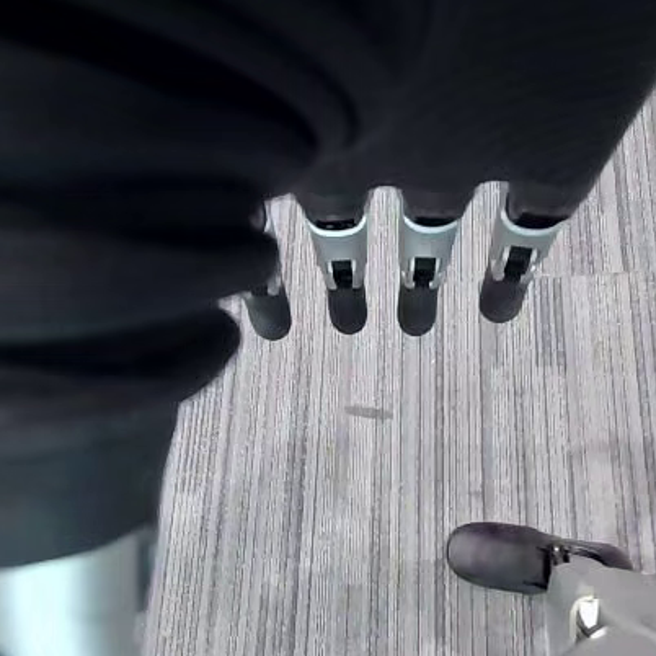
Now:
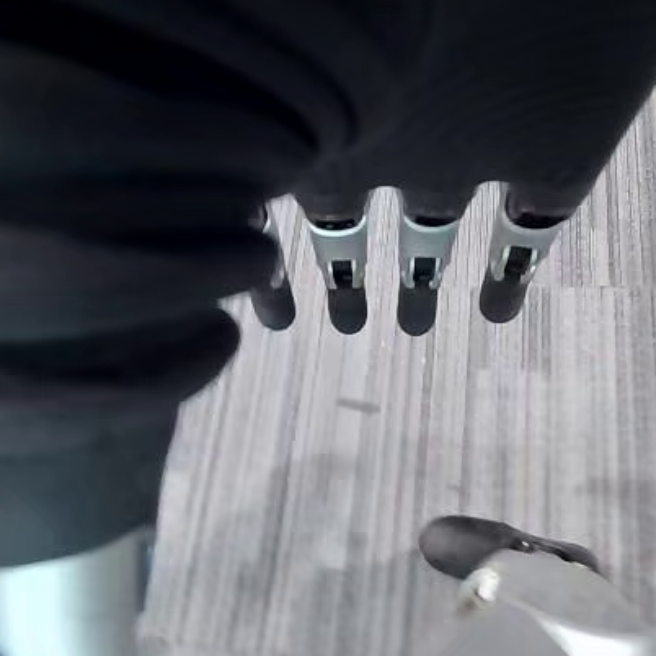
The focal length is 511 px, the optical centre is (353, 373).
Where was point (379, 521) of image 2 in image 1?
[400, 533]
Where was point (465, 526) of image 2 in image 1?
[491, 533]
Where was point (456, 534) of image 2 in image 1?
[482, 542]
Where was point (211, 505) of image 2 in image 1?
[225, 525]
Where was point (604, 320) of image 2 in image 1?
[620, 309]
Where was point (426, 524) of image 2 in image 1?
[449, 533]
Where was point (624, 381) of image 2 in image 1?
[645, 371]
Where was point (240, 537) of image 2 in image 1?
[258, 557]
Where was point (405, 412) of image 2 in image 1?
[419, 417]
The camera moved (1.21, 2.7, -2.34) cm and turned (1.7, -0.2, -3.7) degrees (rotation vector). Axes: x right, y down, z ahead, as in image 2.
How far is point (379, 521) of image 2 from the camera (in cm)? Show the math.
In image 1: (400, 533)
Lens distortion: small
With the camera's turn undone = (400, 533) rotated by (-1.7, 0.2, 3.7) degrees = (391, 553)
Shift in y = 553 - 521 = 32 px
Pixels from centre = 553 - 373 = 180 px
Depth = (focal length * move down - pixels from centre * move ahead) / shift = (511 * 2.7 - 180 * (-2.34)) / 32 = (1379.7 - (-421.2)) / 32 = 1800.9 / 32 = 56.3 cm
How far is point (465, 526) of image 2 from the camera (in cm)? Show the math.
In image 1: (491, 533)
Lens distortion: small
With the camera's turn undone = (491, 533) rotated by (-1.7, 0.2, 3.7) degrees = (483, 559)
Shift in y = 559 - 526 = 33 px
Pixels from centre = 559 - 373 = 186 px
Depth = (focal length * move down - pixels from centre * move ahead) / shift = (511 * 2.7 - 186 * (-2.34)) / 33 = (1379.7 - (-435.24)) / 33 = 1814.94 / 33 = 55.0 cm
